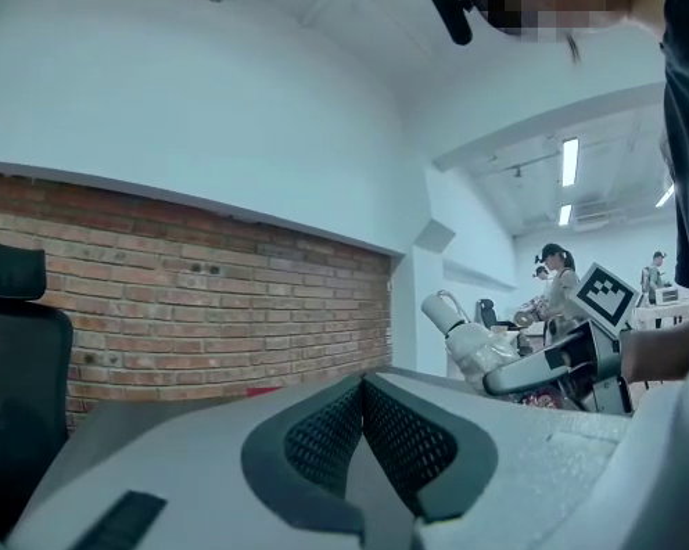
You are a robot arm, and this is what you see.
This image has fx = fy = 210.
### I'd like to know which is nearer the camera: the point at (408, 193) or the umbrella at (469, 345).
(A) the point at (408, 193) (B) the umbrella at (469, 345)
(B)

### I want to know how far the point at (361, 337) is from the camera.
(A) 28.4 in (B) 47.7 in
(B)

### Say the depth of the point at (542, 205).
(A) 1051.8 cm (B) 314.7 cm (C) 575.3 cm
(B)

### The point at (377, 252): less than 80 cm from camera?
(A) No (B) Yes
(A)

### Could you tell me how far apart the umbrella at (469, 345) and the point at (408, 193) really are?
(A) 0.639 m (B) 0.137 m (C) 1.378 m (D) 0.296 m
(C)

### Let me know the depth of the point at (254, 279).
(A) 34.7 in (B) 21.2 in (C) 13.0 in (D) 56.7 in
(A)

